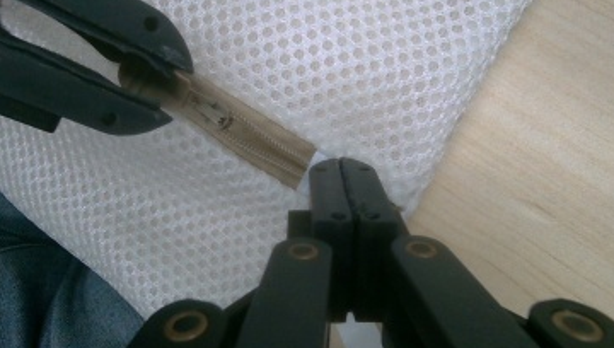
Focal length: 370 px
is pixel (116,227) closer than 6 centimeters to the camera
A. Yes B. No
B
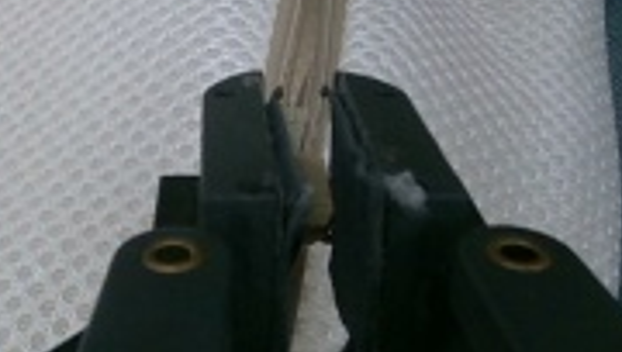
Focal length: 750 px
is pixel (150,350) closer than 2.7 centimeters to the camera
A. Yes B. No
B
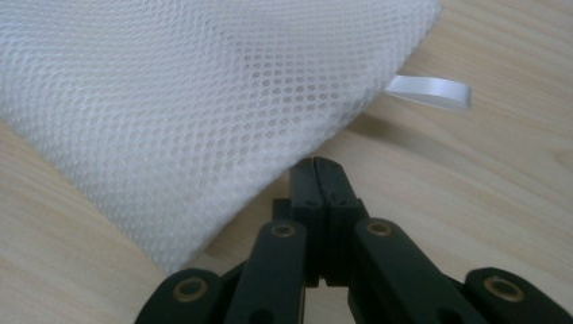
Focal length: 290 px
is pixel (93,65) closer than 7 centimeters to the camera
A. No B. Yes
A
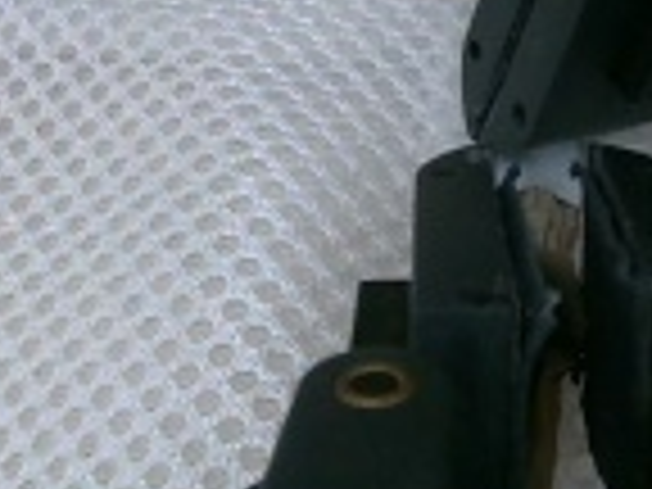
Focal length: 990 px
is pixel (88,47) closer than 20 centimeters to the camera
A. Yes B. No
A
